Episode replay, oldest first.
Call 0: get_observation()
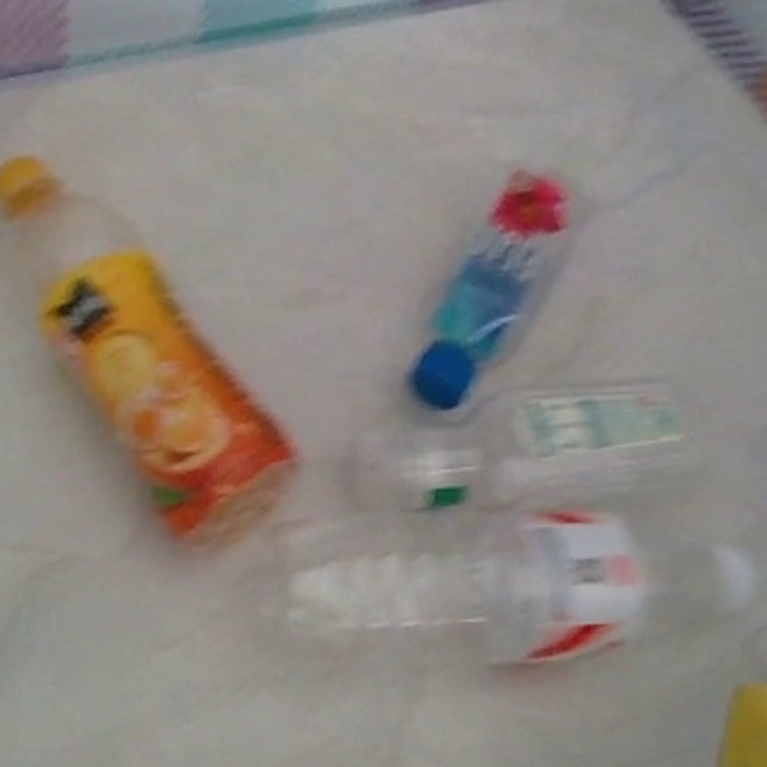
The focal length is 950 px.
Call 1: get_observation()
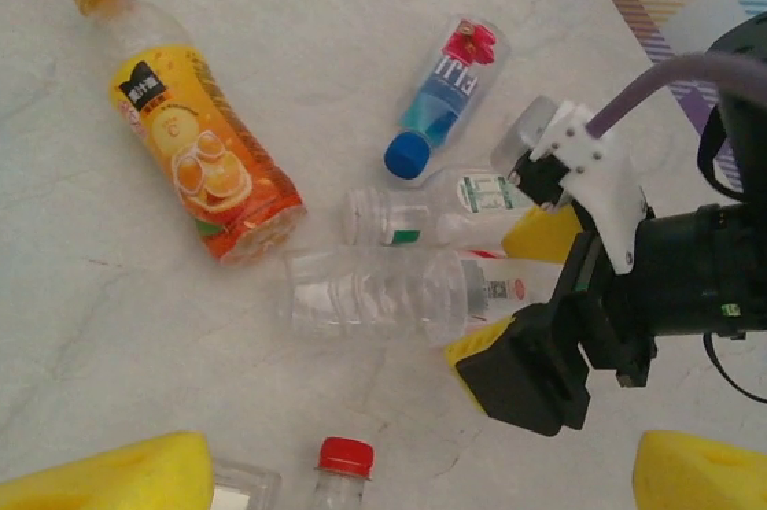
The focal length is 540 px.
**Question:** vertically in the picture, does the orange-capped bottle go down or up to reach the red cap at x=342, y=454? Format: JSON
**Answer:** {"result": "down"}

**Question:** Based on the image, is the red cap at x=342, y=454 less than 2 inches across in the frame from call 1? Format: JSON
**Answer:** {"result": true}

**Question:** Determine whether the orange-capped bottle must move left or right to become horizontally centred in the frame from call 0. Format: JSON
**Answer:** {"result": "right"}

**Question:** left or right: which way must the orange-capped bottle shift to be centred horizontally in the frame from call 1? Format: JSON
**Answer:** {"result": "right"}

